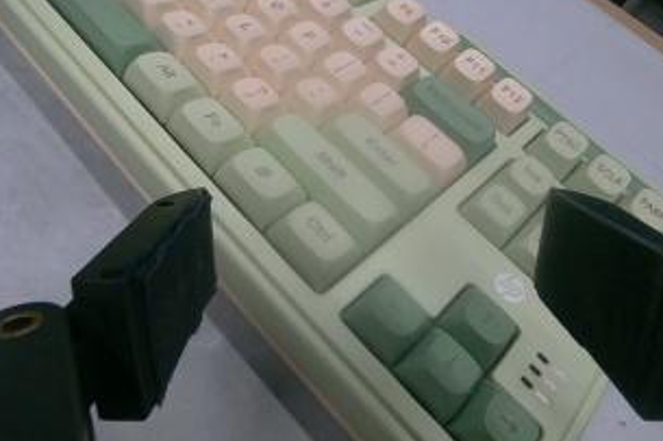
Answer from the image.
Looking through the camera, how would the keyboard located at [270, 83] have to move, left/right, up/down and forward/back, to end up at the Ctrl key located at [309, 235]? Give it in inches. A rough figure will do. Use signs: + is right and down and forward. (1, 2, -1)
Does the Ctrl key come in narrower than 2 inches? Yes.
